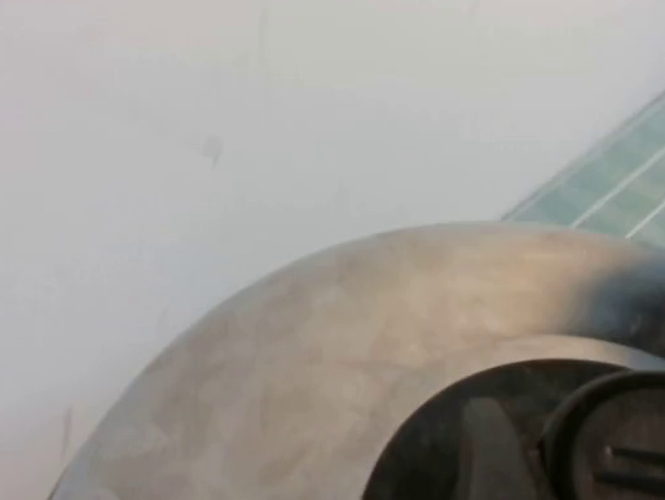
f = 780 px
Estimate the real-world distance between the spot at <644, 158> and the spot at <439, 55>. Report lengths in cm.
35.3 cm
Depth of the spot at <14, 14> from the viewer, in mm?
302 mm
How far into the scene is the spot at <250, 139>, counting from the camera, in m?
0.408 m
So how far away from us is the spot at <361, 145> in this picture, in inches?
18.5 in
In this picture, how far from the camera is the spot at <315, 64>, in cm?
41.3 cm
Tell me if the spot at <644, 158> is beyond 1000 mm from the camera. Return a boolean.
false
